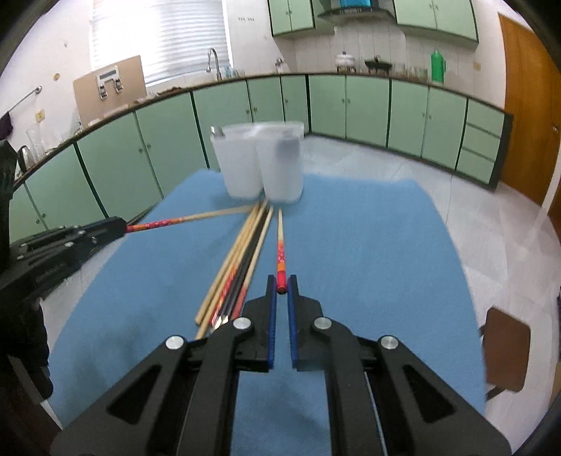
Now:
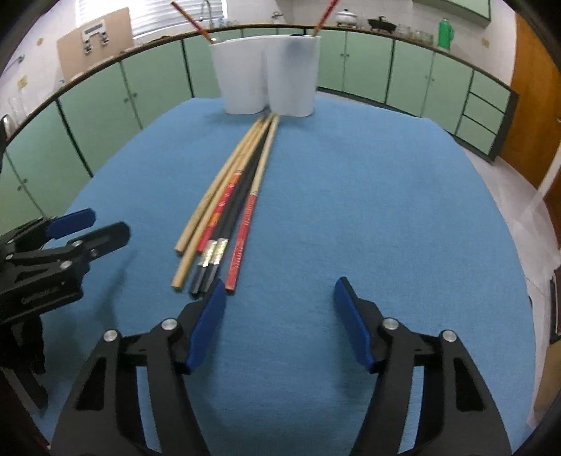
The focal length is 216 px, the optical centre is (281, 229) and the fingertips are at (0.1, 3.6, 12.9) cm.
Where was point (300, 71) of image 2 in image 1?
[288, 164]
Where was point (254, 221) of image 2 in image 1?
[245, 307]
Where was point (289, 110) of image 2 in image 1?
[280, 197]
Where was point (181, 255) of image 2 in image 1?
[199, 325]
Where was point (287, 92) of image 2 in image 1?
[278, 182]
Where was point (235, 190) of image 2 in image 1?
[235, 280]
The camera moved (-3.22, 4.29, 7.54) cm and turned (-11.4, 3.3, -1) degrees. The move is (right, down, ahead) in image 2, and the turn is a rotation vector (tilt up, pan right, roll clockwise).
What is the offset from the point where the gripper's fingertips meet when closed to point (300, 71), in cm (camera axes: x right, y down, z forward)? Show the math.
Match in image 1: (288, 164)
Lens distortion: too large to triangulate
Depth by eye ≈ 22.5 cm
Right of the camera ≈ 2.5 cm
Down from the camera ≈ -20.7 cm
From the fingertips = (right, down, depth) − fingertips = (2.5, -20.7, 22.5) − (0.1, 3.6, 12.9) = (2.4, -24.3, 9.6) cm
Between the fingers? no
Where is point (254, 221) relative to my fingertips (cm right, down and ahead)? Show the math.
Match in image 1: (245, 307)
Lens distortion: too large to triangulate
Depth by eye ≈ 16.5 cm
Right of the camera = (x − centre x) × depth ÷ focal length = (254 − 281) × 16.5 ÷ 216 = -2.1 cm
Down from the camera = (y − centre y) × depth ÷ focal length = (221 − 229) × 16.5 ÷ 216 = -0.6 cm
From the fingertips = (right, down, depth) − fingertips = (-2.1, -0.6, 16.5) − (0.1, 3.6, 12.9) = (-2.2, -4.2, 3.6) cm
Between the fingers? no
